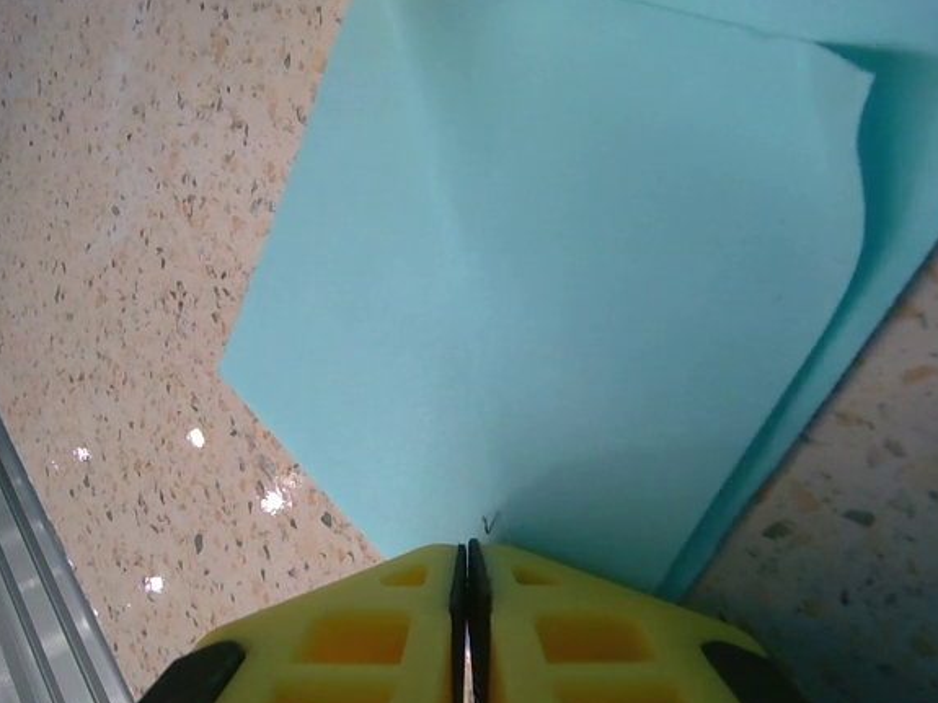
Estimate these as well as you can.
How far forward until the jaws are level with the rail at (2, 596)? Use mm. Roughly 99 mm.
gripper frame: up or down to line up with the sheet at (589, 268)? Move the gripper up.
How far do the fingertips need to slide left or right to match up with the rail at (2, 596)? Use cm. 17 cm left or so.
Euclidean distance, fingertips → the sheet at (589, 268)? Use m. Around 0.05 m to the sheet at (589, 268).
